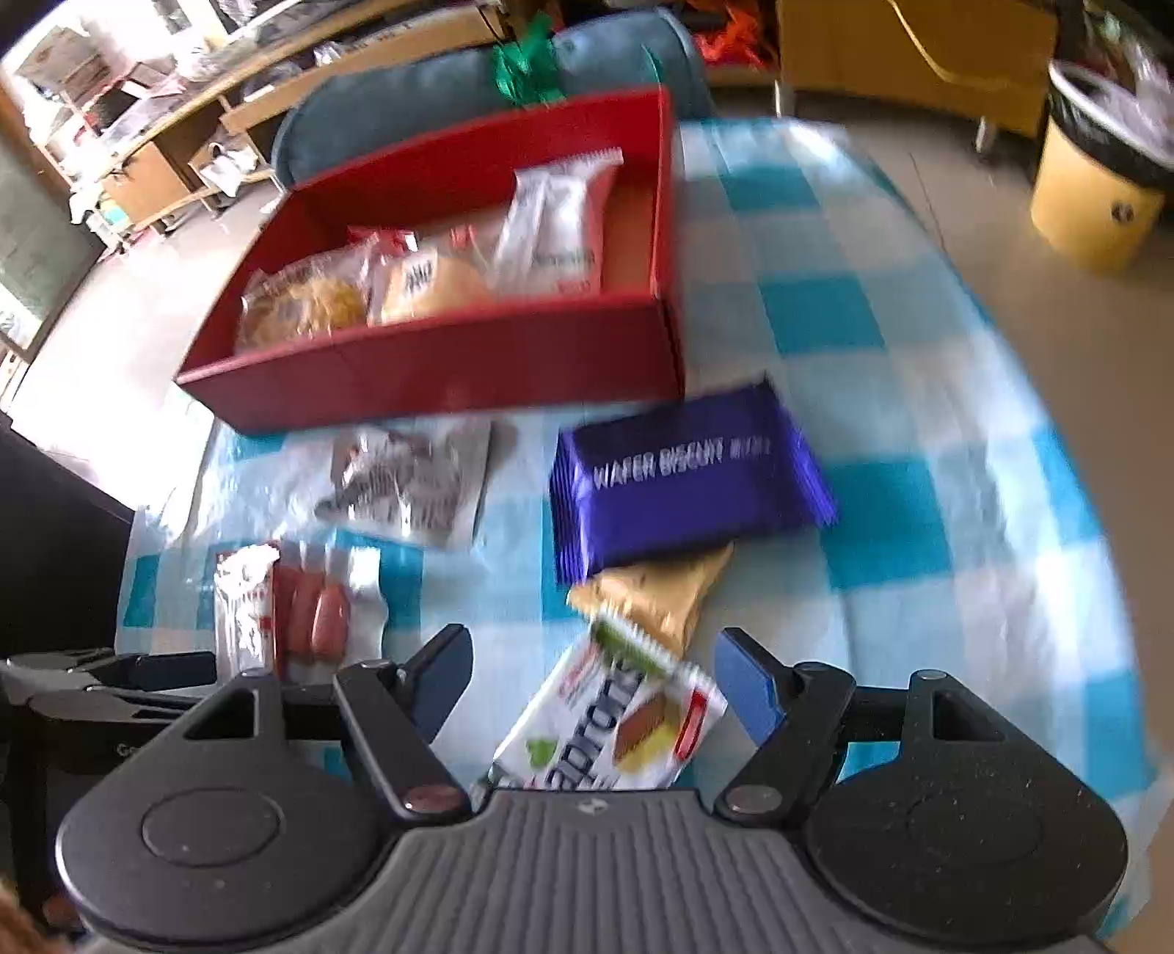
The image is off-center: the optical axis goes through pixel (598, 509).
how far is the silver foil pouch from the camera along each axis (x right, y up, z backward)? give three numbers in mm.
(-82, 12, -242)

Locate the purple wafer biscuit pack in 3D relative to the camera. Output x, y, z in mm, where the axes are x right, y up, z backward.
(34, 14, -203)

Measured from the camera, what are the coordinates of the round bun along x right, y up, z backward? Please use mm.
(-77, 109, -240)

Using a camera-centered coordinate system with x right, y up, z backward, where is the white wrapper, in mm?
(-19, 159, -273)

